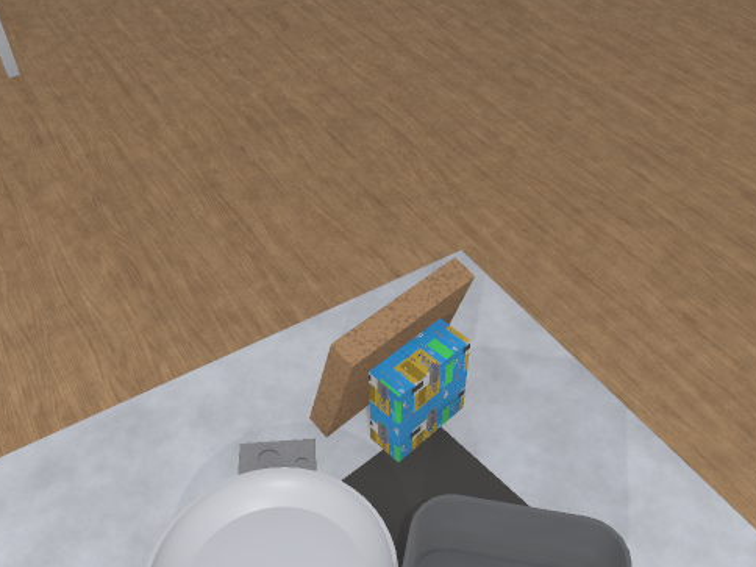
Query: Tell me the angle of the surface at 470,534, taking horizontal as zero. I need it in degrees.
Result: 90°
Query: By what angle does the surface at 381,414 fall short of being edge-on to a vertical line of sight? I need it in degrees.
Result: 0°
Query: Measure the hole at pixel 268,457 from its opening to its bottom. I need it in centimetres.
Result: 0.5 centimetres
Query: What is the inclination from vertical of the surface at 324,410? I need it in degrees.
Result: 0°
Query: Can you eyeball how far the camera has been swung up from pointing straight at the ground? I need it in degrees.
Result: 46°
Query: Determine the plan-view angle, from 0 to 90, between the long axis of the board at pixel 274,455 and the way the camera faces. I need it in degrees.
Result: 87°
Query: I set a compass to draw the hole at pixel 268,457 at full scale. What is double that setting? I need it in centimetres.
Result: 2.3 centimetres
